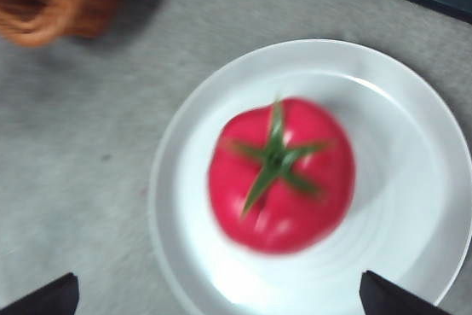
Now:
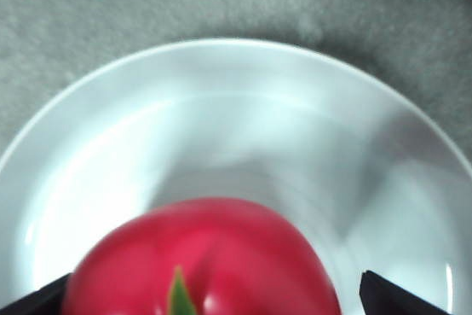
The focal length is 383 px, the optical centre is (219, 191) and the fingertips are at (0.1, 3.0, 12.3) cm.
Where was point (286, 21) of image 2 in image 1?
[337, 35]
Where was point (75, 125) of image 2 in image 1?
[218, 93]
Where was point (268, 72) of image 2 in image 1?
[324, 57]
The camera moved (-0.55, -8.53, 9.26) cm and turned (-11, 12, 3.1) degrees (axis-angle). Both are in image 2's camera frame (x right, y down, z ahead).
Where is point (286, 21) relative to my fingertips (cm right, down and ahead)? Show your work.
In image 1: (337, 35)
Lens distortion: small
Corrected for the turn = (337, 35) rotated by (11, -12, -3.1) degrees = (250, -55)
Shift in y = -55 - 21 = -76 px
Pixels from centre = -55 - 191 = -246 px
Depth = (focal length * move down - pixels from centre * move ahead) / shift = (383 * (-8.53) - (-246) * 9.26) / (-76) = (-3266.99 - (-2277.96)) / (-76) = -989.03 / (-76) = 13.0 cm
Right of the camera = (x - centre x) * depth / focal length = (286 - 219) * 13.0 / 383 = 2.3 cm
Down from the camera = (y - centre y) * depth / focal length = (21 - 191) * 13.0 / 383 = -5.8 cm
From the fingertips = (right, down, depth) - fingertips = (2.3, -5.8, 13.0) - (0.1, 3.0, 12.3) = (2.2, -8.8, 0.7) cm
If I closed now, would that point be between the fingertips? no
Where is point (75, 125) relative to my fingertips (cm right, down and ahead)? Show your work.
In image 1: (218, 93)
Lens distortion: small
Corrected for the turn = (218, 93) rotated by (11, -12, -3.1) degrees = (125, 8)
Shift in y = 8 - 125 = -117 px
Pixels from centre = 8 - 191 = -183 px
Depth = (focal length * move down - pixels from centre * move ahead) / shift = (383 * (-8.53) - (-183) * 9.26) / (-117) = (-3266.99 - (-1694.58)) / (-117) = -1572.41 / (-117) = 13.4 cm
Right of the camera = (x - centre x) * depth / focal length = (75 - 219) * 13.4 / 383 = -5.0 cm
Down from the camera = (y - centre y) * depth / focal length = (125 - 191) * 13.4 / 383 = -2.3 cm
From the fingertips = (right, down, depth) - fingertips = (-5.0, -2.3, 13.4) - (0.1, 3.0, 12.3) = (-5.1, -5.3, 1.1) cm
If I closed now, would that point be between the fingertips? no
